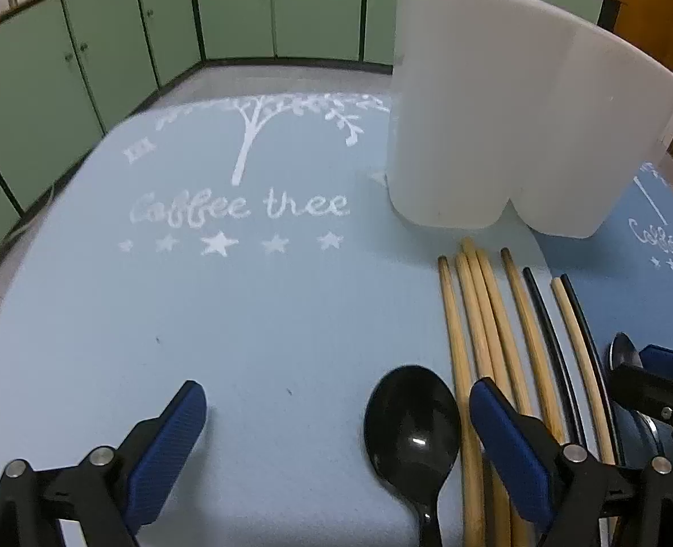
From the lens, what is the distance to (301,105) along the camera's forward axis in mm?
253

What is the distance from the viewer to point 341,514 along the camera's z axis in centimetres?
9.8

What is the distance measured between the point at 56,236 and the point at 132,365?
0.125 metres

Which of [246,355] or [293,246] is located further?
[293,246]

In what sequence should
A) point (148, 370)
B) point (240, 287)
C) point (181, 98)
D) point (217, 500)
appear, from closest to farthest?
point (217, 500) → point (148, 370) → point (240, 287) → point (181, 98)

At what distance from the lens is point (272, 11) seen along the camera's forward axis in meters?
1.394

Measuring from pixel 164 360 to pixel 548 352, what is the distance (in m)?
0.169

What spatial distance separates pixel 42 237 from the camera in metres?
0.174

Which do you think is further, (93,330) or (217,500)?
(93,330)

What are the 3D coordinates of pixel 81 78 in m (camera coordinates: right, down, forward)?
(-0.973, -0.756, 0.909)

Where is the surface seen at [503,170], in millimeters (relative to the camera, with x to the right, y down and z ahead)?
(78, -49, 145)

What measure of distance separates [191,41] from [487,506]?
2152mm

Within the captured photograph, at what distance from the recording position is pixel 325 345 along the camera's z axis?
5.41 inches

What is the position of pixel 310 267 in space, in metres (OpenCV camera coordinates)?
(-0.012, -0.003, 0.160)

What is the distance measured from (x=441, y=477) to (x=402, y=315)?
70 mm

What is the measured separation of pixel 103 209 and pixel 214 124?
10.6 centimetres

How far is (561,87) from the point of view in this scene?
10.7 centimetres

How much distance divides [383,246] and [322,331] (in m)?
0.055

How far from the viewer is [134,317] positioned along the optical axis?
0.142m

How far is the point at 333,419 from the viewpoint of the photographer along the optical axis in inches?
4.69

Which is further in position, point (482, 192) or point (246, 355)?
point (482, 192)

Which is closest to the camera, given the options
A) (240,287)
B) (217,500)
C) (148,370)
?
(217,500)

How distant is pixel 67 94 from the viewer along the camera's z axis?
88.0 centimetres
